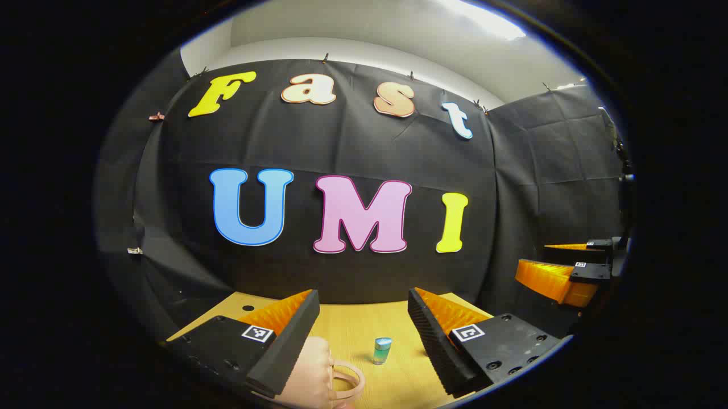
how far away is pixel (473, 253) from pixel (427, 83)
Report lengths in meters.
Around 1.072 m.
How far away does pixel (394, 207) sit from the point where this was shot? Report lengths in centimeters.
Roughly 67.7 cm.
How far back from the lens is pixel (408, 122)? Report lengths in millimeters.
713 mm, roughly.
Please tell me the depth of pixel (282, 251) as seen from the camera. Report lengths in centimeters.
Close to 61.4 cm.
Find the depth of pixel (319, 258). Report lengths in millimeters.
Looks like 642 mm.
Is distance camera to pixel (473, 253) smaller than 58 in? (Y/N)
Y.
